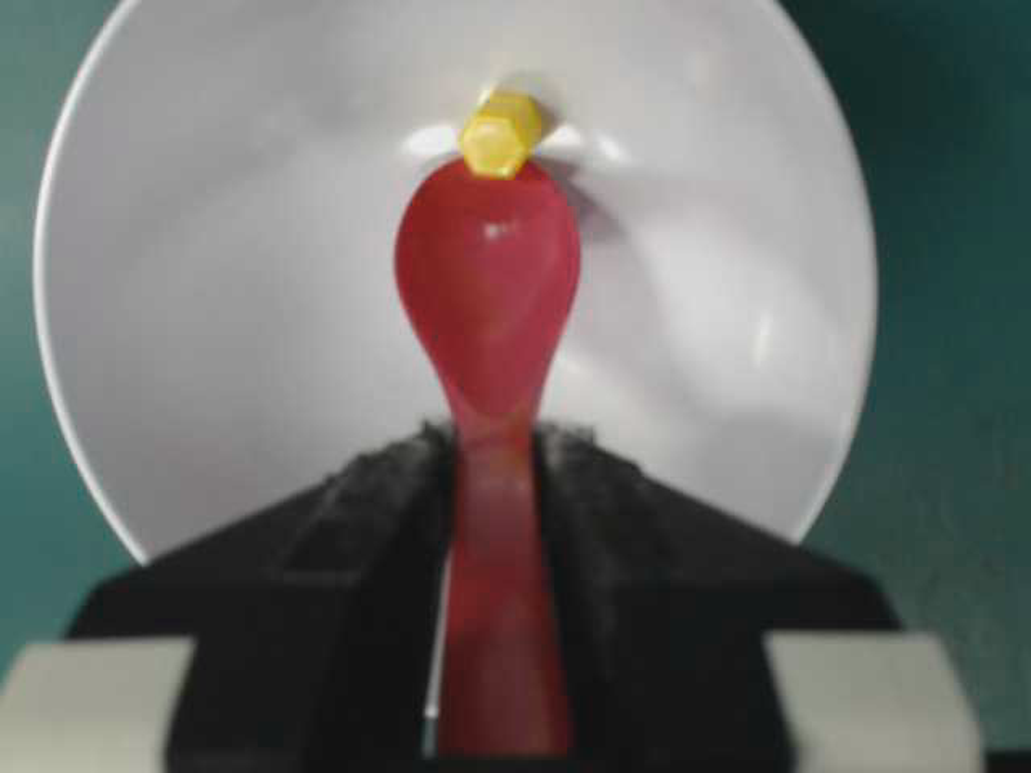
- The block: how wide? Answer in cm. Reply in plain English.
- The block measures 1.3 cm across.
- Give the depth of the block relative to the camera. Answer in cm. Reply in plain English.
- From where the picture was taken, the block is about 19.6 cm away.
